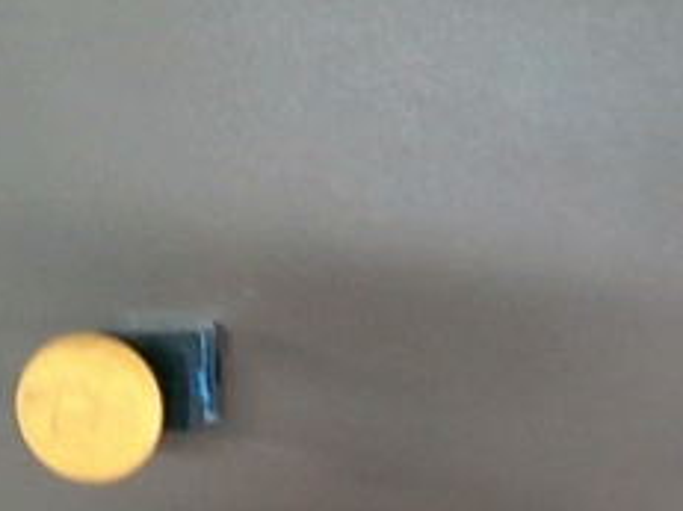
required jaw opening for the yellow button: 4 cm
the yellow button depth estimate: 30 cm
